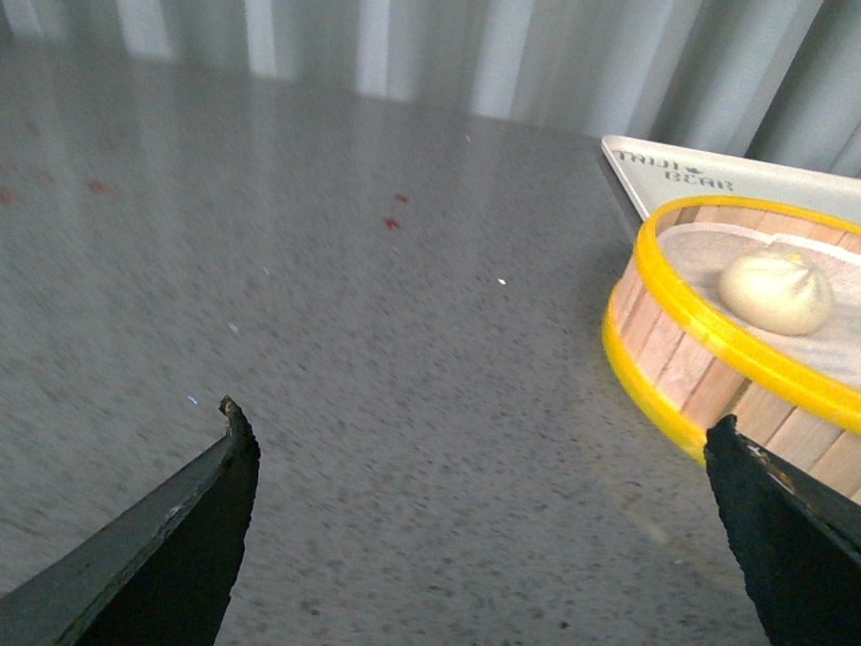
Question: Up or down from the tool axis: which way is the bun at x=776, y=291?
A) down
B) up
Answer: A)

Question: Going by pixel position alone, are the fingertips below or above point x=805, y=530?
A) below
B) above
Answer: B)

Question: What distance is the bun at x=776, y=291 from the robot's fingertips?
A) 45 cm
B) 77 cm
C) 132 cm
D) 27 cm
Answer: D)

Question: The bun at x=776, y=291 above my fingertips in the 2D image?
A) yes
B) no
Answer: A)

